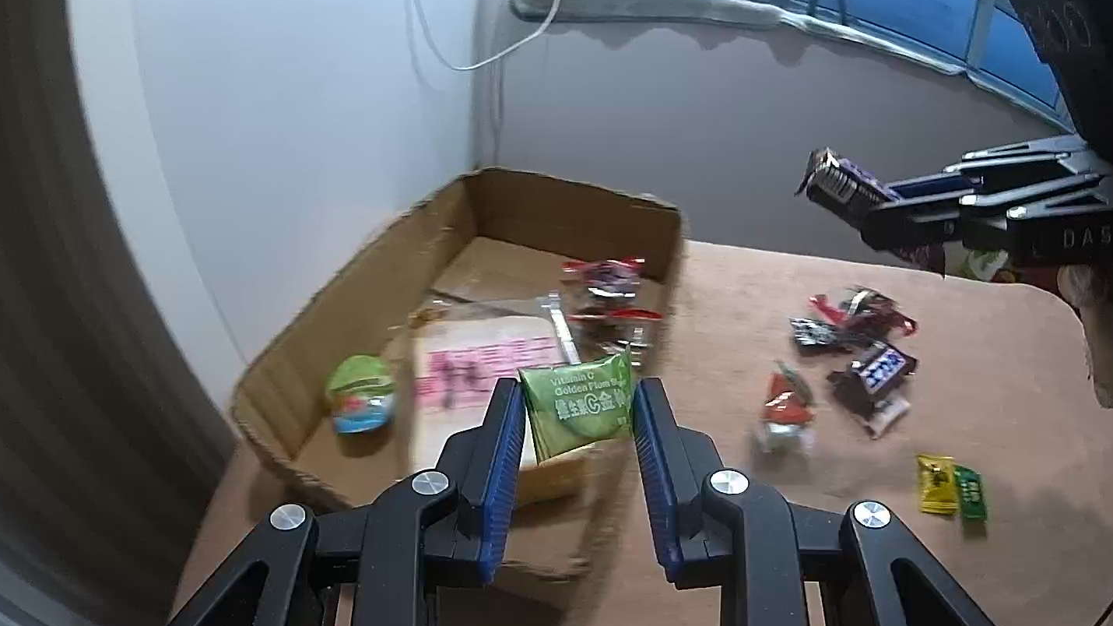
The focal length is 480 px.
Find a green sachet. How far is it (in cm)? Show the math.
Position in the image: (581, 403)
Edge pixels: (574, 363), (591, 443)
Apparent size = √((591 - 574)² + (443 - 363)²) = 82 px
Physical size ≈ 2.2 cm
Depth = focal length × physical size / apparent size = 480 × 2.2 / 82 = 12.9 cm
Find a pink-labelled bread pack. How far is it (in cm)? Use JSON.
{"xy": [482, 375], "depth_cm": 24.0}
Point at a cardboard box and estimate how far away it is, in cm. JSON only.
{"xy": [339, 312], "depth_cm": 25.9}
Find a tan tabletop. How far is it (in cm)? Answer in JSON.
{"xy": [977, 389], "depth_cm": 30.3}
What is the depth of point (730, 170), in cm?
83.9
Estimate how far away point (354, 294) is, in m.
0.273
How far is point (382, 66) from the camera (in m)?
0.399
